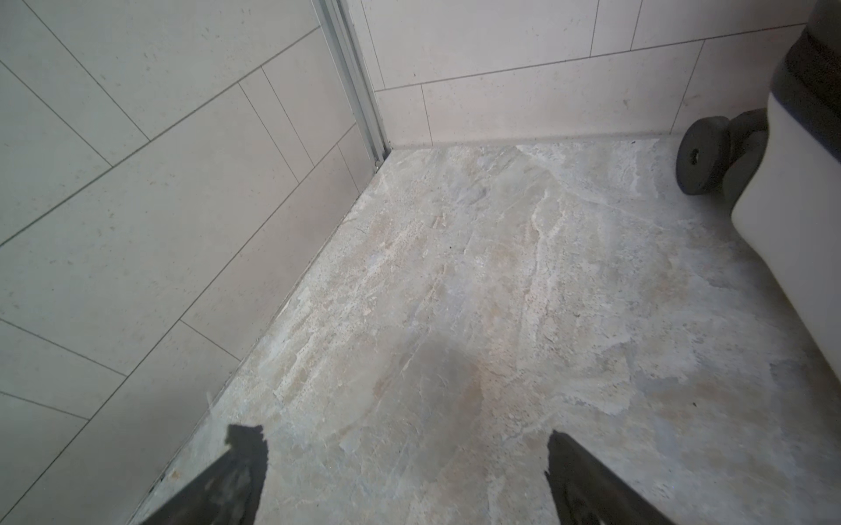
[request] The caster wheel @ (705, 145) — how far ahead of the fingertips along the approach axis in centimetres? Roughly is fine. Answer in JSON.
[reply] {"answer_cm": 20}
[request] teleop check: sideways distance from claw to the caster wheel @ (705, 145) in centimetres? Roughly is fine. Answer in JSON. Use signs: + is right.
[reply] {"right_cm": 25}
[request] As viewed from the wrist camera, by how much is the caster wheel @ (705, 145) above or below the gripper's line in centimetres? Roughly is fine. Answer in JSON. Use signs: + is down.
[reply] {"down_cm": -7}
